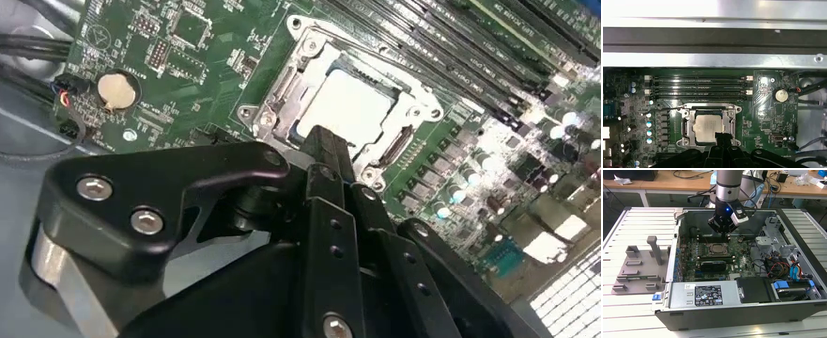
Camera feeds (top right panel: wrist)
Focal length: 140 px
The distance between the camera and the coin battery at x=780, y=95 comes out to 21.7 centimeters.
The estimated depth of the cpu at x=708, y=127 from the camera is 21.6 centimeters.
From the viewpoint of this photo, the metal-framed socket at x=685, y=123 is 22.0 centimeters away.
